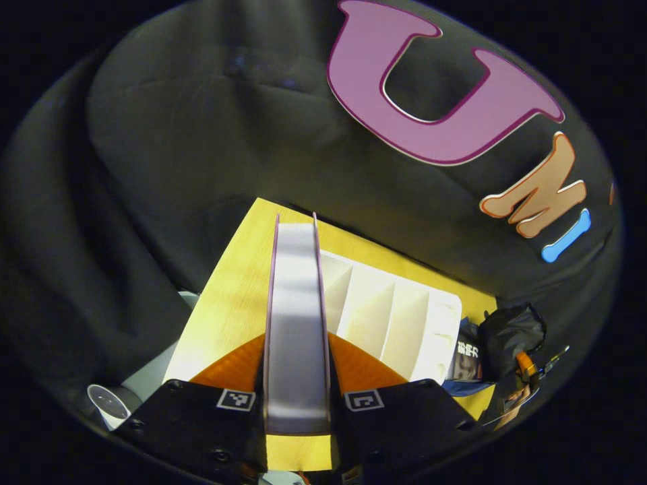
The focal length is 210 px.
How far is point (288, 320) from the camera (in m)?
0.114
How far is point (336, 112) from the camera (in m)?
0.201
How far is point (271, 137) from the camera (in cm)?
24.6
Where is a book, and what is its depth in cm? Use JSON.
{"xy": [296, 317], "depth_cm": 11.5}
